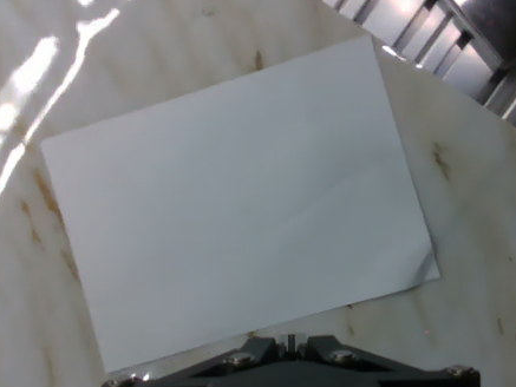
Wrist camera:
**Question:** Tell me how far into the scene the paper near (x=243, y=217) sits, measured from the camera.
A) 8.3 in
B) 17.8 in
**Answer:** B

